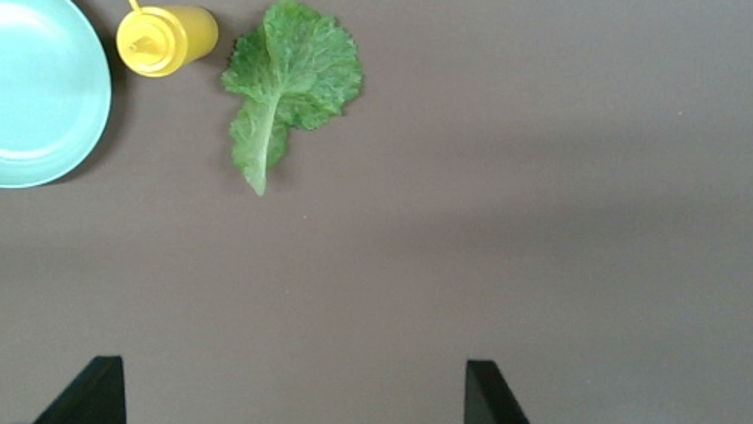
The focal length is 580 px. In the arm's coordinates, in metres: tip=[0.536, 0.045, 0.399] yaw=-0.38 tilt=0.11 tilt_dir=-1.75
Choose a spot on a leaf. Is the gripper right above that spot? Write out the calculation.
Leaf: at (293, 68)
Spot straight below the gripper: (313, 131)
Error right in the image ~ -0.016 m
Error up in the image ~ 0.061 m
Image right, in the arm's axes = (cos(yaw), sin(yaw)) = (cos(-0.38), sin(-0.38)) = (0.929, -0.371)
Image up, in the arm's axes = (-sin(yaw), cos(yaw)) = (0.371, 0.929)
Move = error right * image right + error up * image up = -0.016 * (0.929, -0.371) + 0.061 * (0.371, 0.929) = (0.008, 0.063) m
New position = tip + move = (0.536, 0.045) + (0.008, 0.063) = (0.544, 0.108) m
Distance to move = sqrt(0.008**2 + 0.063**2) = 0.064 m
Lined up (within 0.02 m)? 0.064 >= 0.02, so no
